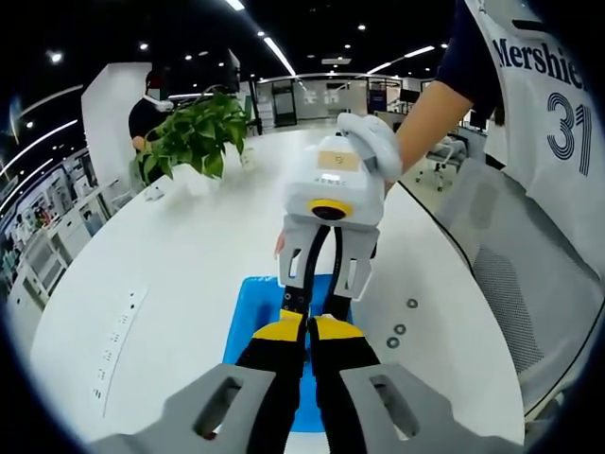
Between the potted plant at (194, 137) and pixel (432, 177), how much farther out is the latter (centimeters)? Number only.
193.9
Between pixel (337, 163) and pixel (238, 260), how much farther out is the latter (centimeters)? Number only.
21.2
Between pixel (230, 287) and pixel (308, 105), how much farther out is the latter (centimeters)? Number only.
517.8
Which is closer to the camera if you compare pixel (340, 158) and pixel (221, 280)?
pixel (340, 158)
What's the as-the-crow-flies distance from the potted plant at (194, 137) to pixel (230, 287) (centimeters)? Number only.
41.0
